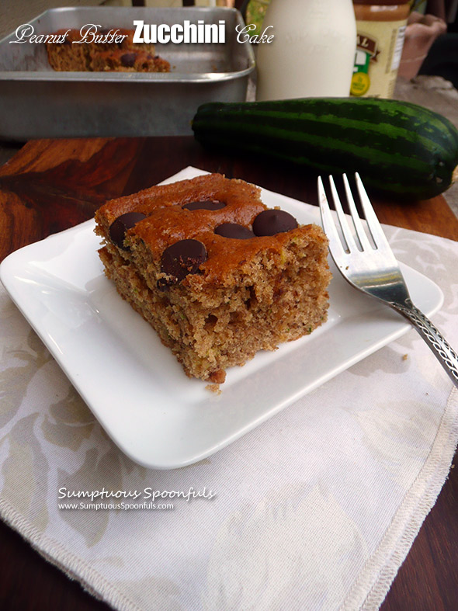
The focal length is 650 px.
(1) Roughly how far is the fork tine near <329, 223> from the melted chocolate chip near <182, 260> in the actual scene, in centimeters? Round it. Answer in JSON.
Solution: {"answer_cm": 8}
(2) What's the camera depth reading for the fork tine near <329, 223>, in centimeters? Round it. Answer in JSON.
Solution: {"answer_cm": 28}
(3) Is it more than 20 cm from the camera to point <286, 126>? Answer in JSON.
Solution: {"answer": true}
